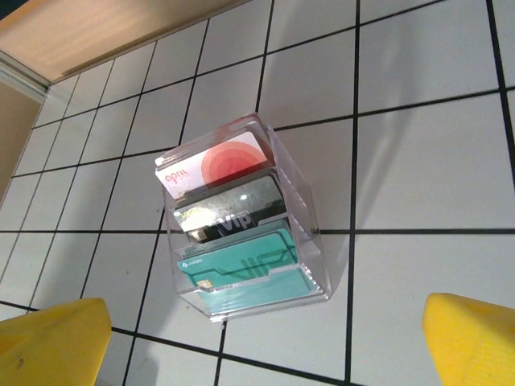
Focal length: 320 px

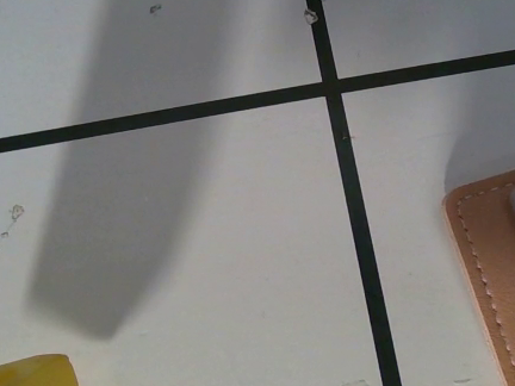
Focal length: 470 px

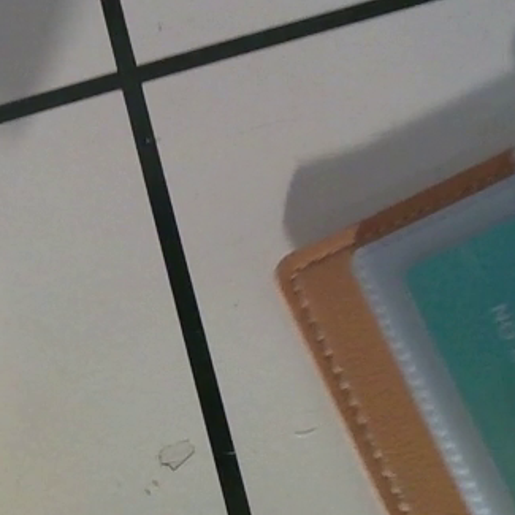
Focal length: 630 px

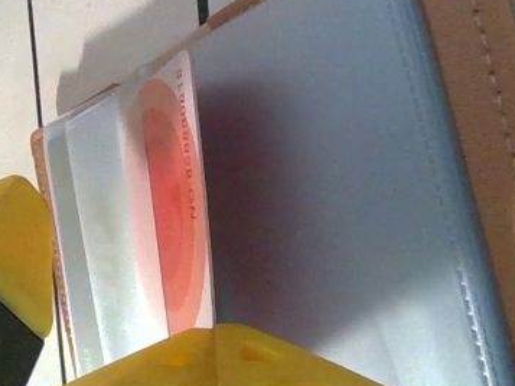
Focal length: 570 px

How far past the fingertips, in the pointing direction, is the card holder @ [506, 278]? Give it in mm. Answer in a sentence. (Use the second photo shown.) Projected onto the approach axis, the distance from the fingertips to the card holder @ [506, 278] comes to 15 mm.
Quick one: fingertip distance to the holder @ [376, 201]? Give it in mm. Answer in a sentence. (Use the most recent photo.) The holder @ [376, 201] lies roughly 37 mm from the fingertips.
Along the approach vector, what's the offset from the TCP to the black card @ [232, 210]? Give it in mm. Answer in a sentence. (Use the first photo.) Projected onto the approach axis, the distance from the fingertips to the black card @ [232, 210] comes to 133 mm.
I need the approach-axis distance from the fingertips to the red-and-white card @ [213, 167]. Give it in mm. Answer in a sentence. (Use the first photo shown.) The along-axis distance from the fingertips to the red-and-white card @ [213, 167] works out to 149 mm.
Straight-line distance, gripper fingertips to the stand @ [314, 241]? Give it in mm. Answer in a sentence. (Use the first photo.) Distance from the claw tips to the stand @ [314, 241] is estimated at 141 mm.
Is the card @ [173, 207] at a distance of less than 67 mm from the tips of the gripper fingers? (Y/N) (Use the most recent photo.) Y
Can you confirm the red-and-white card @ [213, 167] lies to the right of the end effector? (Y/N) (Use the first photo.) N
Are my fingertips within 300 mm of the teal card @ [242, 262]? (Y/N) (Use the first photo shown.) Y
